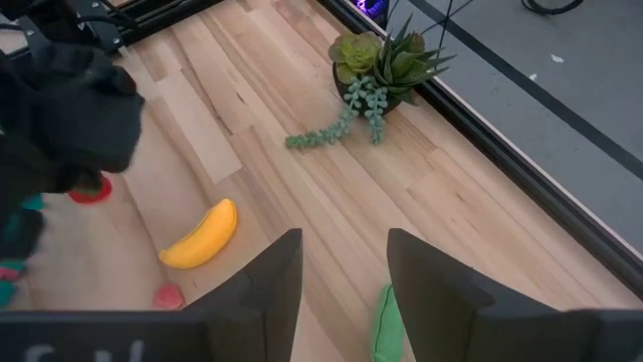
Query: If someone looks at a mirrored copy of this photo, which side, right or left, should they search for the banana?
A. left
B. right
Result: B
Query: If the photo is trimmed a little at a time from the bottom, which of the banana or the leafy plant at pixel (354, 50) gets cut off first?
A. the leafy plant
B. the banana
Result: B
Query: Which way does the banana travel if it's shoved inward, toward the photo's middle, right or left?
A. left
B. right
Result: B
